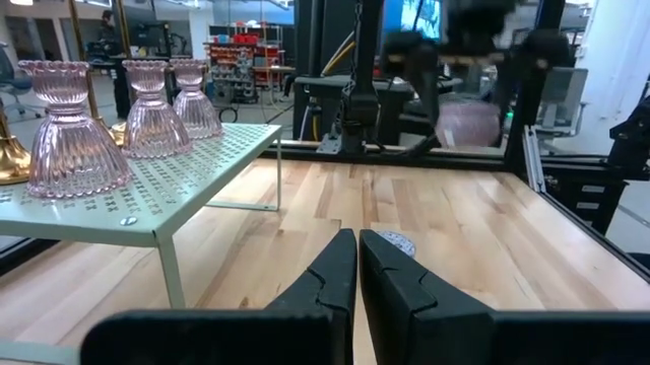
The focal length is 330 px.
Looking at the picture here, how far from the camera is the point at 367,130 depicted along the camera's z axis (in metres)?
0.70

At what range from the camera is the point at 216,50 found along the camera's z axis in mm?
3284

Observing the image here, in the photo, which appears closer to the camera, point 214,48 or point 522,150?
point 522,150

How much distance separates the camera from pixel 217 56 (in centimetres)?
330.3

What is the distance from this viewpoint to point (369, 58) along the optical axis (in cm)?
64.5

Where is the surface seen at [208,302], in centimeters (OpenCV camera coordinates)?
(-11.5, 11.3, 31.5)

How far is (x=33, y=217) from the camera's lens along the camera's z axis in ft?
0.68

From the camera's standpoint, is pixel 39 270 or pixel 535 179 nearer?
pixel 39 270

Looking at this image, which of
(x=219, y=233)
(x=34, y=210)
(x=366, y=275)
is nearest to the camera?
(x=366, y=275)

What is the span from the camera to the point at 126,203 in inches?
9.03

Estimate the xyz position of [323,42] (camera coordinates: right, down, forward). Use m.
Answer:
(-0.014, -0.438, 0.996)

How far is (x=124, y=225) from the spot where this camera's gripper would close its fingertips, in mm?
164

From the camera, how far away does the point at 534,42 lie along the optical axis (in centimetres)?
33.6

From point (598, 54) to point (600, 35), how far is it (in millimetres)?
128

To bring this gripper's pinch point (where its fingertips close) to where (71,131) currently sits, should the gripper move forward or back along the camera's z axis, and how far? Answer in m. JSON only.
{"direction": "forward", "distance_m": 0.125}

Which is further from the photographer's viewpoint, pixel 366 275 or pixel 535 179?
pixel 535 179

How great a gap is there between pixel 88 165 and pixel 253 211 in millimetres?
259

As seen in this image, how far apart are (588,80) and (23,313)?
10.595 ft

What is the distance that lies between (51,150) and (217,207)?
10.68 inches

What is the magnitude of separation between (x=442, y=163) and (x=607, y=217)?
12.81 inches

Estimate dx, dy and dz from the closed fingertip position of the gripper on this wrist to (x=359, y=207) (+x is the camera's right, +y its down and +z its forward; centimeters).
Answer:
(3.7, 1.3, 39.2)

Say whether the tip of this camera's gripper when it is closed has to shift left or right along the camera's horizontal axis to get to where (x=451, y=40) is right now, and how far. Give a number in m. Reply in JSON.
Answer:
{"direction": "right", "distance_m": 0.119}

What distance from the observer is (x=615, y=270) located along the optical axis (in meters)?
0.37

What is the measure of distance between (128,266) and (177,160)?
0.15 m

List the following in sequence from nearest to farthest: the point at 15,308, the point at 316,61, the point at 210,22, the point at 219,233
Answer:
1. the point at 15,308
2. the point at 219,233
3. the point at 316,61
4. the point at 210,22

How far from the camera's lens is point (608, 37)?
91.32 inches

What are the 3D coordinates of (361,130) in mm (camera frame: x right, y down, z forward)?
(70, -118, 699)
